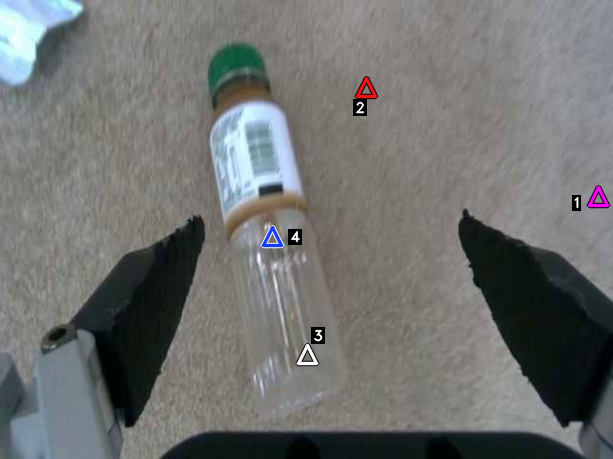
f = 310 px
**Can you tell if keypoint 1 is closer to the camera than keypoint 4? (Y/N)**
N

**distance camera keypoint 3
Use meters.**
That's 0.159 m.

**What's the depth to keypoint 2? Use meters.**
It's 0.242 m away.

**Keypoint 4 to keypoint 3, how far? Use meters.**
Somewhere around 0.050 m.

